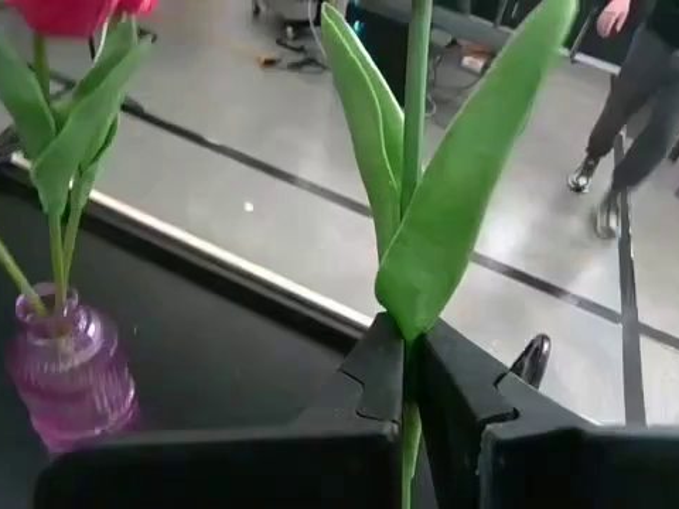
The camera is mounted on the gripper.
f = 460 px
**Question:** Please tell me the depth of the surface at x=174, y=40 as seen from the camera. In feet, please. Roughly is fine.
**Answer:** around 10 feet

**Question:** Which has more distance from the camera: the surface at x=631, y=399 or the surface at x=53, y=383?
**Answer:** the surface at x=631, y=399

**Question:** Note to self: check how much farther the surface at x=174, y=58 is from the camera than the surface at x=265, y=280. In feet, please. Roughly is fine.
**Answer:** around 8 feet

